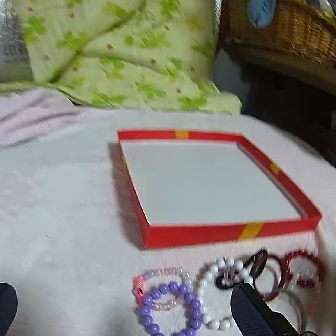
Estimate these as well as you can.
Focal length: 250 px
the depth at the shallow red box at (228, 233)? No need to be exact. 0.32m
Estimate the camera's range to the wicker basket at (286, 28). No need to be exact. 0.67m
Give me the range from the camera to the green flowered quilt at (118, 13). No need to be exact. 0.82m
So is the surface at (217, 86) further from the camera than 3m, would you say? no
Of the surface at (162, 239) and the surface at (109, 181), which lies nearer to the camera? the surface at (162, 239)
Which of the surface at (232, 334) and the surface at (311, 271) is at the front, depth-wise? the surface at (232, 334)
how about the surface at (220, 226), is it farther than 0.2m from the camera yes
